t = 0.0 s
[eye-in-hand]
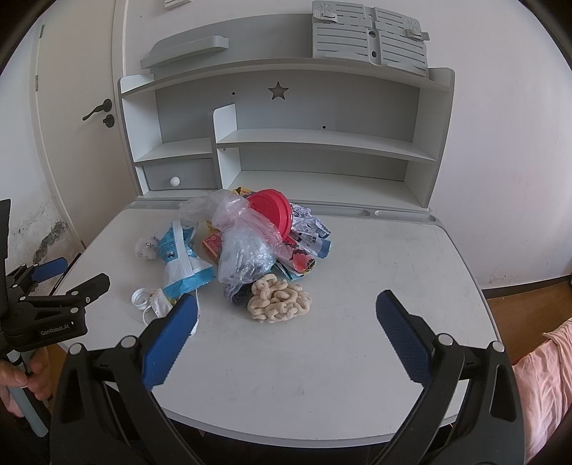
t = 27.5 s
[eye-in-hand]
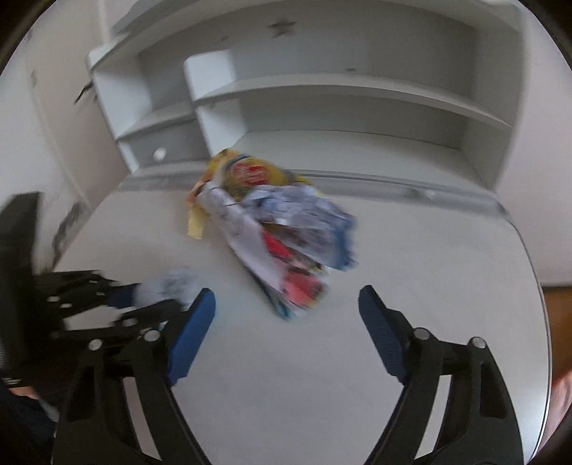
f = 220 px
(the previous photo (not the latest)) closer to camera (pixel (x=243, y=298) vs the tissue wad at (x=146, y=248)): pixel (x=243, y=298)
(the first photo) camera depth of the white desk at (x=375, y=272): 31 cm
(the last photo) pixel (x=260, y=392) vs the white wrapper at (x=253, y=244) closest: pixel (x=260, y=392)
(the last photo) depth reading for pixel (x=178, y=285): 15 cm
